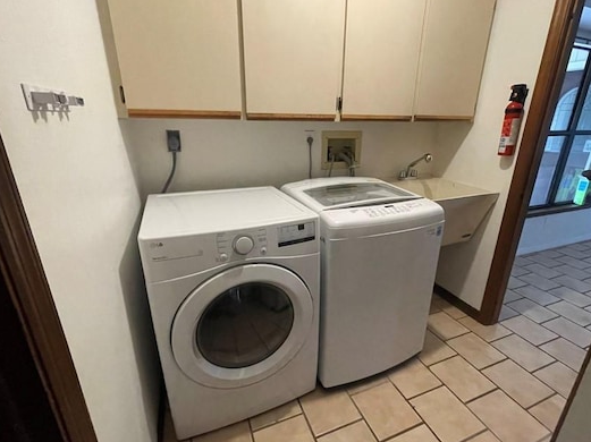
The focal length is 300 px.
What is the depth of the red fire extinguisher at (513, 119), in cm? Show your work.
Endpoints: (521, 83), (503, 156)
Physical size ≈ 40.6 cm
Size in pixels = √((521 - 503)² + (156 - 83)²) = 75 px
Depth = focal length × physical size / size in pixels = 300 × 40.6 / 75 = 162.4 cm
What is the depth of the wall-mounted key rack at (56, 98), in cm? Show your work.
Endpoints: (21, 91), (84, 105)
Physical size ≈ 12.2 cm
Size in pixels = √((84 - 21)² + (105 - 91)²) = 65 px
Depth = focal length × physical size / size in pixels = 300 × 12.2 / 65 = 56.3 cm
